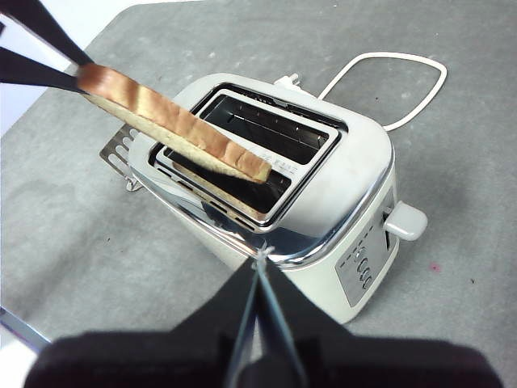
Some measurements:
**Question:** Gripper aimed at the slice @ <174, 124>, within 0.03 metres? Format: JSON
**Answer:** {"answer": false}

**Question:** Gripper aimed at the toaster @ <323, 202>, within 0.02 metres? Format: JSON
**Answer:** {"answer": false}

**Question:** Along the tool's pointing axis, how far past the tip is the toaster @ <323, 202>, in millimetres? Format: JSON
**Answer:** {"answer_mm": 132}

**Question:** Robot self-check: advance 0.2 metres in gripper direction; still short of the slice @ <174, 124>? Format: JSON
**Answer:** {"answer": false}

